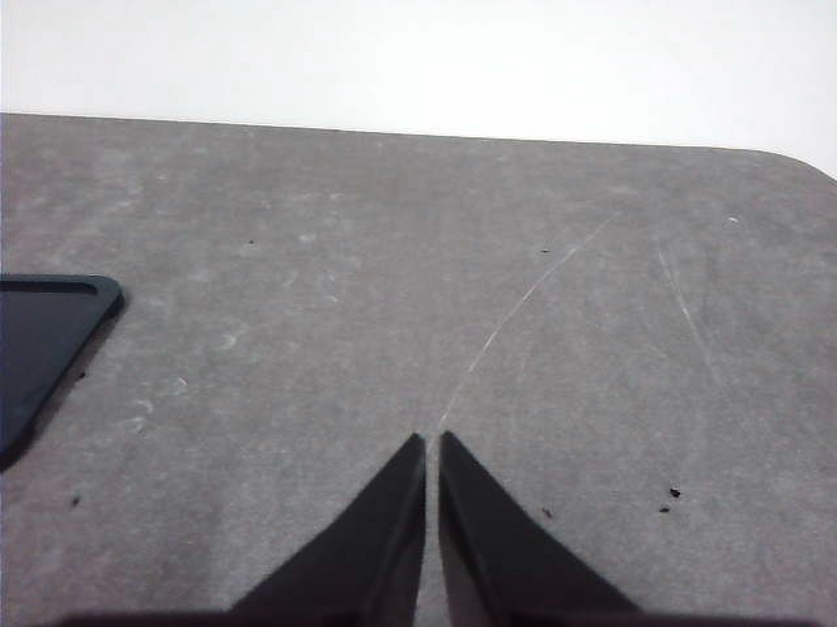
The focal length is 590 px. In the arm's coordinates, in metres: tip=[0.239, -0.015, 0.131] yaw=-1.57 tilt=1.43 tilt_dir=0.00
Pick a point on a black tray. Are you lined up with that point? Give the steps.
Black tray: pixel (39, 342)
Going straight down, the gripper lands: below the image
Gap right in the image ≈ -0.210 m
Gap up in the image ≈ 0.178 m
Image right, in the arm's axes = (cos(yaw), sin(yaw)) = (cos(-1.57), sin(-1.57)) = (0.001, -1.000)
Image up, in the arm's axes = (-sin(yaw), cos(yaw)) = (1.000, 0.001)
Move = gap right × image right + gap up × image up = -0.210 × (0.001, -1.000) + 0.178 × (1.000, 0.001) = (0.178, 0.210) m
New position = tip + move = (0.239, -0.015) + (0.178, 0.210) = (0.417, 0.195) m
Length of the move = √(0.178² + 0.210²) = 0.275 m
Lined up (within 0.02 m)? 0.275 ≥ 0.02, so no
